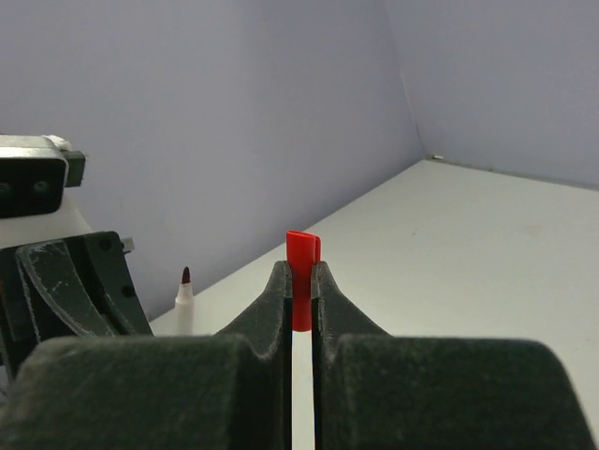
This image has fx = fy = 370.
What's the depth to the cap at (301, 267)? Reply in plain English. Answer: The distance between the lens and the cap at (301, 267) is 5.4 in.
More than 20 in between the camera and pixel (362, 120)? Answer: yes
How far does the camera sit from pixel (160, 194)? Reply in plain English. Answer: The estimated depth of pixel (160, 194) from the camera is 27.6 in.
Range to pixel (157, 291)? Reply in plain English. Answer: The camera's distance to pixel (157, 291) comes out to 29.6 in.
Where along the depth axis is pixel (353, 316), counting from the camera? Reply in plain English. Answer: Pixel (353, 316) sits 3.5 in from the camera.
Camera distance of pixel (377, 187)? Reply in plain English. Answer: The scene depth at pixel (377, 187) is 33.4 in.
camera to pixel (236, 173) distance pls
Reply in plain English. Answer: Pixel (236, 173) lies at roughly 29.3 in from the camera.
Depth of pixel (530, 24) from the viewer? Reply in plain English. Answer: Pixel (530, 24) lies at roughly 20.9 in from the camera.
